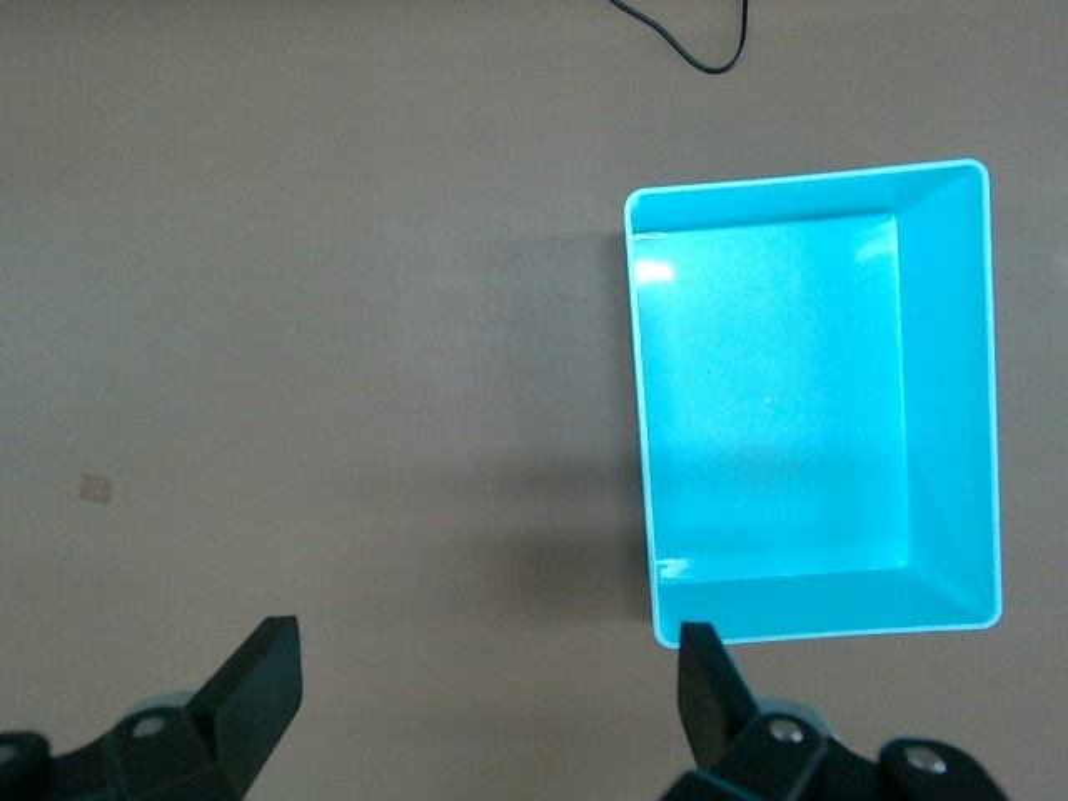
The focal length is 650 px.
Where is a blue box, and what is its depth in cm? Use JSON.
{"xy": [813, 309], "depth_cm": 52.8}
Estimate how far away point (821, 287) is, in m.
0.53
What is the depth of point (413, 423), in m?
0.55
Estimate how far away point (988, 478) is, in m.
0.43
